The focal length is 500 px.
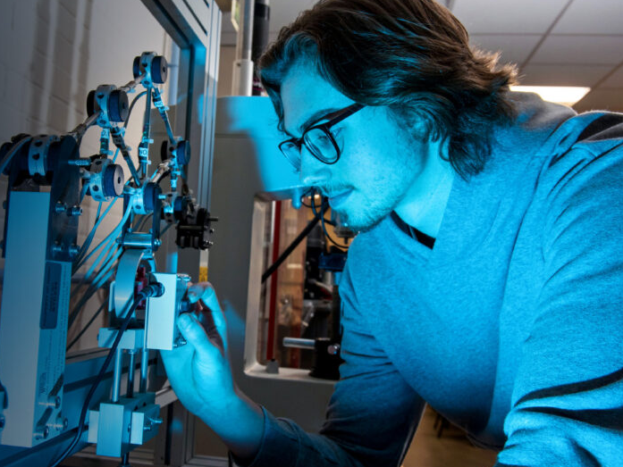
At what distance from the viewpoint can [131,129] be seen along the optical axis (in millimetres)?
2044

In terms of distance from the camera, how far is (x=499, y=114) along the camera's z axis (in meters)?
0.88

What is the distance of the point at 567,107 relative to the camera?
31.9 inches

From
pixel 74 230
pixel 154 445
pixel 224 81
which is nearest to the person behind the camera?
pixel 74 230

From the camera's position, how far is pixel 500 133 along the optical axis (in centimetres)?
81

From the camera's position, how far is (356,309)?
3.58ft

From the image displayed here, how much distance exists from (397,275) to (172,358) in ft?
1.46

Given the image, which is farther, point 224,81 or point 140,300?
point 224,81

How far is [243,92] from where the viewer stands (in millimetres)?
1460

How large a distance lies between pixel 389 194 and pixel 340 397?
0.48m

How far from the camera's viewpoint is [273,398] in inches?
51.7

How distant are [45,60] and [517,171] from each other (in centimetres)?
152

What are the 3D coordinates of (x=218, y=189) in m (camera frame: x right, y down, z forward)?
(-0.25, -0.12, 1.33)

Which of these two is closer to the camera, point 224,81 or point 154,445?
point 154,445

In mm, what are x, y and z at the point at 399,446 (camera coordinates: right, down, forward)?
(191, 460, 1080)

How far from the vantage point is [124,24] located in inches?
80.9

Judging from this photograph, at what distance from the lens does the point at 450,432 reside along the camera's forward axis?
13.4 ft

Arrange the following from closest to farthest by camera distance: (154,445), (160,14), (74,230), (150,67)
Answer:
(74,230) < (150,67) < (160,14) < (154,445)

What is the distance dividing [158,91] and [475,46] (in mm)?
672

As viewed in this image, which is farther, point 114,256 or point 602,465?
point 114,256

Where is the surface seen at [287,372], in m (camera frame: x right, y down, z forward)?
(-0.07, 0.40, 1.41)

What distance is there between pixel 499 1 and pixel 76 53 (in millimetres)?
2610

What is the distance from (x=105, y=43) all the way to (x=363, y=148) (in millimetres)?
1500
